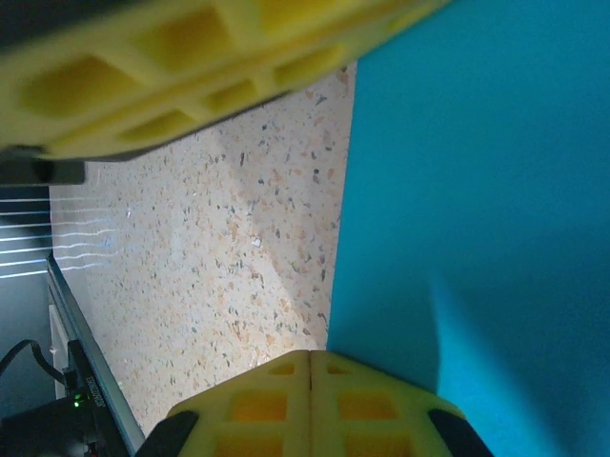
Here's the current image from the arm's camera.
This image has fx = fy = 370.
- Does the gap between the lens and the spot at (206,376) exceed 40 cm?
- No.
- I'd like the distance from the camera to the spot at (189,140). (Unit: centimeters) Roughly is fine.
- 15 cm.
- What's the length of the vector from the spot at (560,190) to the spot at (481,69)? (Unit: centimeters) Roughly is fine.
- 2 cm.
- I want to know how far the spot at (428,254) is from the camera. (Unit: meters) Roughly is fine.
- 0.07 m.
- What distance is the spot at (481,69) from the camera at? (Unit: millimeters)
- 60 mm.
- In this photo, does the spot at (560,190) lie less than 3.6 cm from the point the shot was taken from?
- No.
